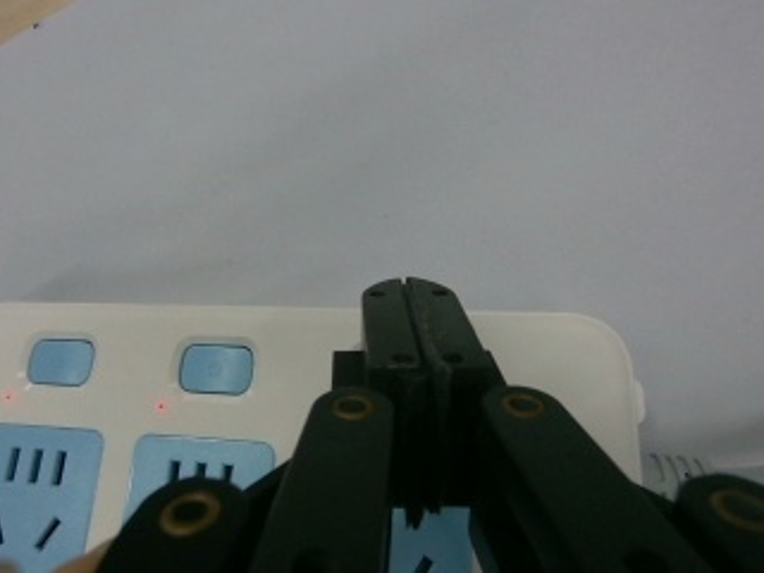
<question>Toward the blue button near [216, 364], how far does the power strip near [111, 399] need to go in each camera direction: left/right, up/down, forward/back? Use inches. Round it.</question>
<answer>1 in to the right, 0 in up and 0 in back</answer>
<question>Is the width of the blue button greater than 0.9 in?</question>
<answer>no</answer>
